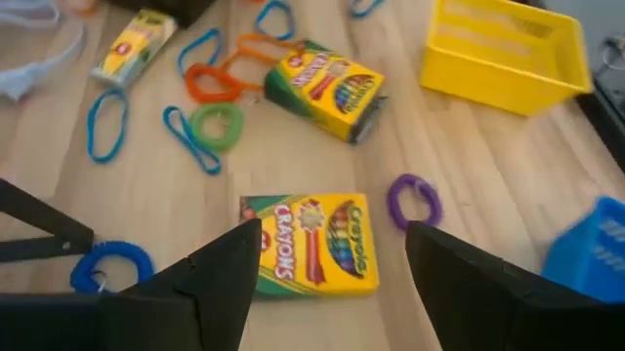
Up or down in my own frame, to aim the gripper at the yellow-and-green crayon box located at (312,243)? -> Down.
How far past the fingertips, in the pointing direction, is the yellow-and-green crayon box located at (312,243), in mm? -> 100 millimeters.
